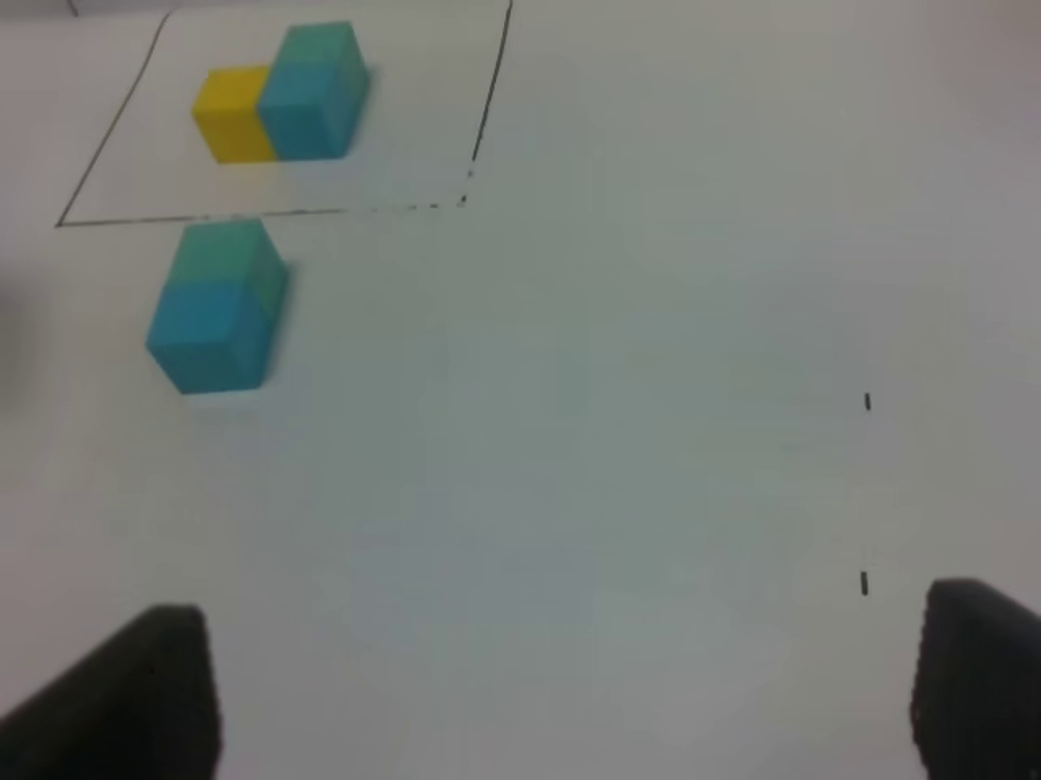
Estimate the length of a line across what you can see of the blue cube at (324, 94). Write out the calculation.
Actual span ≈ 5.8 cm
Endpoints: (269, 76), (361, 106)
Span in the image = √((361 − 269)² + (106 − 76)²) = 97 px
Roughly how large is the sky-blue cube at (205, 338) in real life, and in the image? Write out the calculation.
Actual span ≈ 6.0 cm
Endpoints: (147, 338), (270, 338)
Span in the image = 270 − 147 = 123 px
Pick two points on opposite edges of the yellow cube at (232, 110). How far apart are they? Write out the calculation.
Actual span ≈ 5.5 cm
Endpoints: (229, 68), (236, 162)
Span in the image = √((236 − 229)² + (162 − 68)²) = 94 px
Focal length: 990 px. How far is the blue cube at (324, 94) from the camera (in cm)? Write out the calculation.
Distance from the camera = focal length × actual span ÷ span in the image = 990 × 5.8 ÷ 97 = 59.2 cm
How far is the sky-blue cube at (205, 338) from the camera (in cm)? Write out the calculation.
Distance from the camera = focal length × actual span ÷ span in the image = 990 × 6.0 ÷ 123 = 48.3 cm
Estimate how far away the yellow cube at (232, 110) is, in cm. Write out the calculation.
Distance from the camera = focal length × actual span ÷ span in the image = 990 × 5.5 ÷ 94 = 57.9 cm
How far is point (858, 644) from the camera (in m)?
0.370
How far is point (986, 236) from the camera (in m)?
0.481
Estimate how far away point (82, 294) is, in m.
0.554
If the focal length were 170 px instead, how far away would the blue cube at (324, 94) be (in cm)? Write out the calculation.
Distance from the camera = focal length × actual span ÷ span in the image = 170 × 5.8 ÷ 97 = 10.2 cm
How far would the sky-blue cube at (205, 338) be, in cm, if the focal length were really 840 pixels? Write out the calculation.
Distance from the camera = focal length × actual span ÷ span in the image = 840 × 6.0 ÷ 123 = 41.0 cm
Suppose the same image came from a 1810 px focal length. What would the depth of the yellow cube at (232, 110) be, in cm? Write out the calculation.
Distance from the camera = focal length × actual span ÷ span in the image = 1810 × 5.5 ÷ 94 = 105.9 cm
